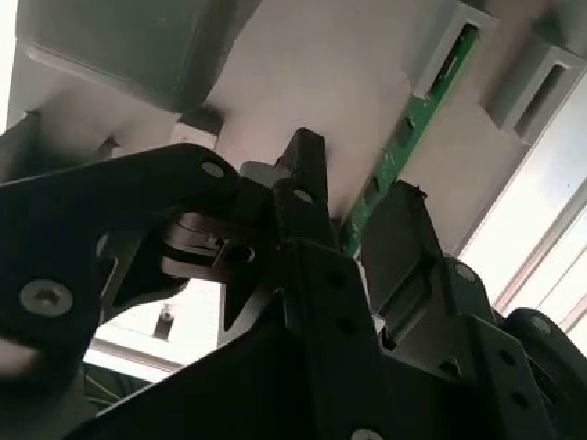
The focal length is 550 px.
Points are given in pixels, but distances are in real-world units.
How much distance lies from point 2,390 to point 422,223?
10.1cm

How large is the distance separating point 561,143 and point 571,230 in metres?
0.047

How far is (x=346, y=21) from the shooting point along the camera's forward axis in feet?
0.677

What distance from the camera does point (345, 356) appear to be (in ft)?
0.255

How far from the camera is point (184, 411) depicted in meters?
0.069

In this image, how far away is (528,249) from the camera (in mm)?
263

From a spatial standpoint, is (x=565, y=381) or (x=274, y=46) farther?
(x=274, y=46)

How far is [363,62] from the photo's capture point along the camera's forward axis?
0.703 ft

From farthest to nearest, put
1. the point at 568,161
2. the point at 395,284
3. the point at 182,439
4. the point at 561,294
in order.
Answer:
the point at 561,294
the point at 568,161
the point at 395,284
the point at 182,439

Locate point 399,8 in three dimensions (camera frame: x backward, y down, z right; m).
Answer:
(-0.203, -0.079, 0.040)

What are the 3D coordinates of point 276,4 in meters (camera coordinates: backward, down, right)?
(-0.205, -0.081, -0.006)

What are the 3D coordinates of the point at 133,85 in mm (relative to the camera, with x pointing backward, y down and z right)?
(-82, -20, -24)

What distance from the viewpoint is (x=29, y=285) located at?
0.073 m

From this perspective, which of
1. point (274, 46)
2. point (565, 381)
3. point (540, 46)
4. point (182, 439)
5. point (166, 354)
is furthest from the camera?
point (166, 354)

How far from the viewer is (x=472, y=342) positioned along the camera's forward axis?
9.5 cm

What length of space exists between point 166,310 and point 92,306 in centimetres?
23.4

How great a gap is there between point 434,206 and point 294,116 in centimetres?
7.6

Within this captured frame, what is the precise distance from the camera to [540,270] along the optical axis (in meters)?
0.269

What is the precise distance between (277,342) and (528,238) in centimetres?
21.0

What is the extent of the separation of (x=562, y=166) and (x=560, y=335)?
143 millimetres

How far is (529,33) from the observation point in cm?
20.3

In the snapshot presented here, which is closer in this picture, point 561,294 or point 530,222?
point 530,222

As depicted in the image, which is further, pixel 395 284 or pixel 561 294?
pixel 561 294
